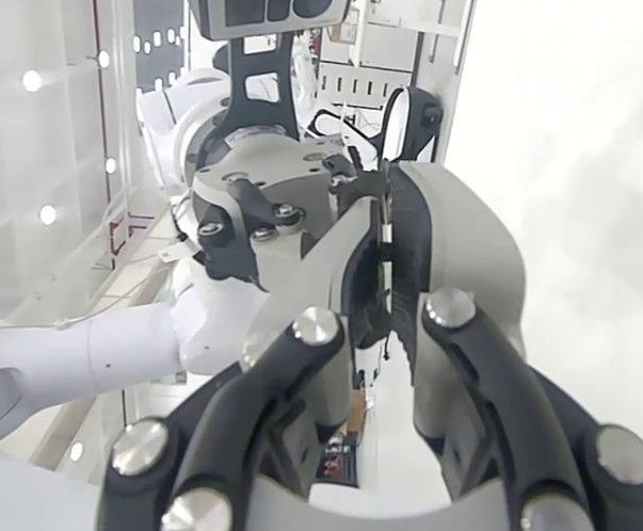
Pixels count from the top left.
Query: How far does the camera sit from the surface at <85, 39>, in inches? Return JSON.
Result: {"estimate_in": 247.4}
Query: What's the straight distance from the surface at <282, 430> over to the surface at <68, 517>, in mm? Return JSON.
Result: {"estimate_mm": 388}
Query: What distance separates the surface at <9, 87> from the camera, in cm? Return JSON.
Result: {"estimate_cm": 535.3}
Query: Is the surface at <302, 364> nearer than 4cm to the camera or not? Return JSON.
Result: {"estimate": false}
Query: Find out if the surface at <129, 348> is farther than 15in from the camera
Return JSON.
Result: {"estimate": true}
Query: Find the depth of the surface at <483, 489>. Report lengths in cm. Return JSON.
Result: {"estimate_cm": 6.7}
